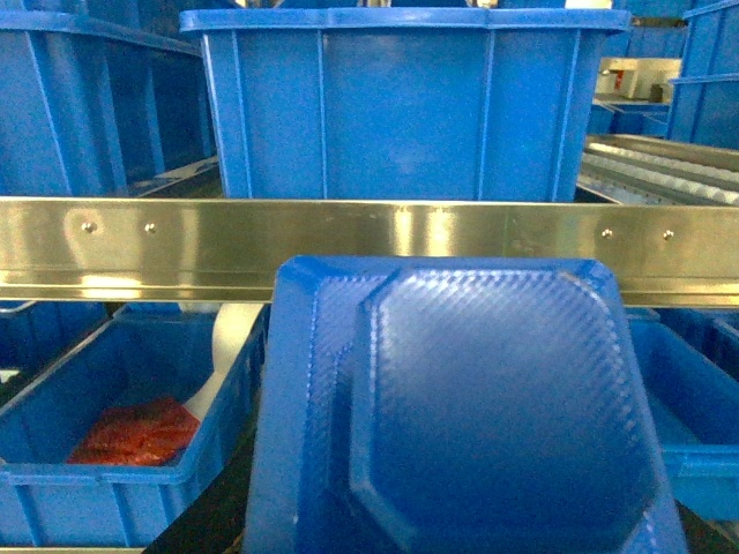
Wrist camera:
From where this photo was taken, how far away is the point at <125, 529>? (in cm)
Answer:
around 63.6 centimetres
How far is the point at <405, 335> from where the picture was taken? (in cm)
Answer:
around 7.0 centimetres
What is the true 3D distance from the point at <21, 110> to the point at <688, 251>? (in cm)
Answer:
around 59.1 centimetres
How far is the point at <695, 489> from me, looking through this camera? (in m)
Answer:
around 0.712 metres
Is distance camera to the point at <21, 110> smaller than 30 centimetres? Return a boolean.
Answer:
false
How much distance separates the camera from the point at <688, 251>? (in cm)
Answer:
around 40.4 centimetres
